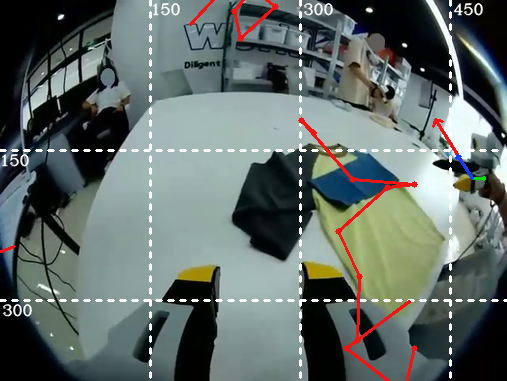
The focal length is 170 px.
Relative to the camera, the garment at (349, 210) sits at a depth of 26.9 centimeters.
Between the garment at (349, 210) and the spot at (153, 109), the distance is 85.8 centimeters.
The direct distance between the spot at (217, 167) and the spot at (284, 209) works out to 15.9 centimeters.
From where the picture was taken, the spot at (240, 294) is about 16.5 centimeters away.
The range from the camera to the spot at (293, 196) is 28.0 centimeters.
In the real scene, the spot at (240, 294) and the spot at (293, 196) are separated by 17.7 centimeters, point to point.
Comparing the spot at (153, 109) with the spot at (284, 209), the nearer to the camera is the spot at (284, 209).
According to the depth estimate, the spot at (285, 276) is 18.6 centimeters from the camera.
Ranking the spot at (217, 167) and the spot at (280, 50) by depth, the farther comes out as the spot at (280, 50).
